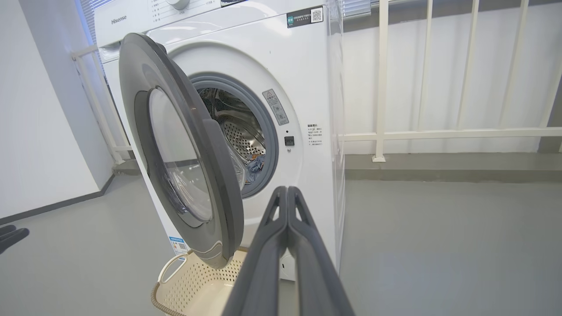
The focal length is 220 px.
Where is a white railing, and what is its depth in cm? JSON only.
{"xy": [102, 101], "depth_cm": 159.3}
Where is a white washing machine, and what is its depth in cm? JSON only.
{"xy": [235, 134], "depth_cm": 86.4}
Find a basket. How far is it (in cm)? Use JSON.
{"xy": [192, 294], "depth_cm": 62.9}
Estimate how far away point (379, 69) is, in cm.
103.4
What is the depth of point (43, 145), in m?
1.345
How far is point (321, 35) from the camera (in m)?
0.385
